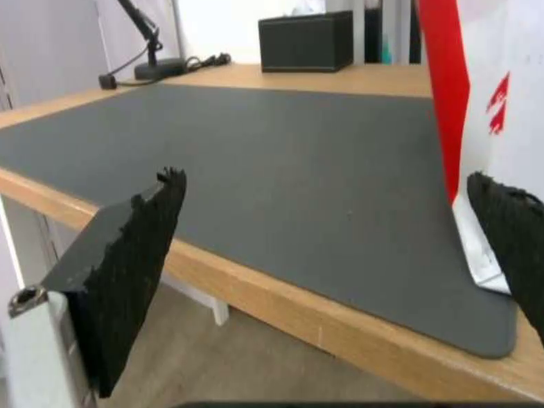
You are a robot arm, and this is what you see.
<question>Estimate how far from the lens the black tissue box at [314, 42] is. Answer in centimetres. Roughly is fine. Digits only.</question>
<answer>77</answer>
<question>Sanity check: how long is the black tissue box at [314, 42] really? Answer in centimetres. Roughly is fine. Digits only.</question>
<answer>23</answer>
